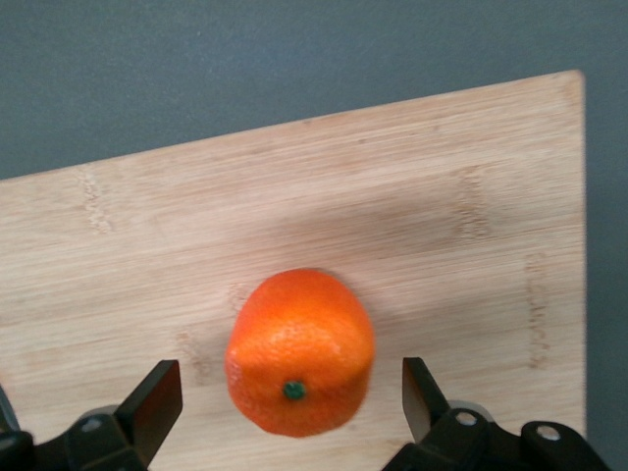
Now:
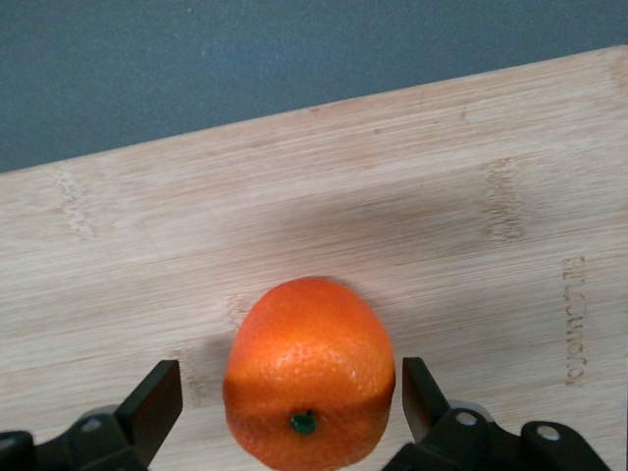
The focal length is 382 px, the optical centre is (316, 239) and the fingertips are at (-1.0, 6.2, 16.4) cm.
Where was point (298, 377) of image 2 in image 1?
[289, 350]
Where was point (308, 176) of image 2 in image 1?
[301, 179]
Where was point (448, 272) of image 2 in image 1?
[425, 265]
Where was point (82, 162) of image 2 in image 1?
[103, 165]
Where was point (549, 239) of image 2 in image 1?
[512, 237]
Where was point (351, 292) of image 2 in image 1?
[339, 282]
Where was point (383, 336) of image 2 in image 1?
[365, 319]
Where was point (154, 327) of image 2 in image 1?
[163, 312]
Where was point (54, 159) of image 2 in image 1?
[77, 162]
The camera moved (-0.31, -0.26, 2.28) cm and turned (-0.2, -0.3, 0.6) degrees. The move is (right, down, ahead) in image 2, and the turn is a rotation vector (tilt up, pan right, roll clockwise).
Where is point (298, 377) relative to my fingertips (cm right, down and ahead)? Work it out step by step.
Match in image 1: (289, 350)
Lens distortion: small
Without the rotation = (289, 350) rotated by (0.2, 0.3, -0.6) degrees = (292, 349)
Shift in y = 349 - 377 = -28 px
Pixels from centre = 349 - 239 = 110 px
Depth = (focal length * move down - pixels from centre * move ahead) / shift = (382 * (-0.26) - 110 * 2.28) / (-28) = (-99.32 - 250.8) / (-28) = -350.12 / (-28) = 12.5 cm
Right of the camera = (x - centre x) * depth / focal length = (298 - 316) * 12.5 / 382 = -0.6 cm
Down from the camera = (y - centre y) * depth / focal length = (377 - 239) * 12.5 / 382 = 4.5 cm
Offset = (right, down, depth) - fingertips = (-0.6, 4.5, 12.5) - (-1.0, 6.2, 16.4) = (0.4, -1.7, -3.9) cm
Would the fingertips close on that exact spot? no
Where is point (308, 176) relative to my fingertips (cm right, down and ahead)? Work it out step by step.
Match in image 1: (301, 179)
Lens distortion: small
Without the rotation = (301, 179) rotated by (0.2, 0.3, -0.6) degrees = (302, 178)
Shift in x = 302 - 308 = -6 px, too small to triangulate
Estimated depth: about 16.2 cm
Right of the camera = (x - centre x) * depth / focal length = (308 - 316) * 16.2 / 382 = -0.3 cm
Down from the camera = (y - centre y) * depth / focal length = (176 - 239) * 16.2 / 382 = -2.7 cm
Offset = (right, down, depth) - fingertips = (-0.3, -2.7, 16.2) - (-1.0, 6.2, 16.4) = (0.7, -8.9, -0.2) cm
Would the fingertips close on that exact spot? no
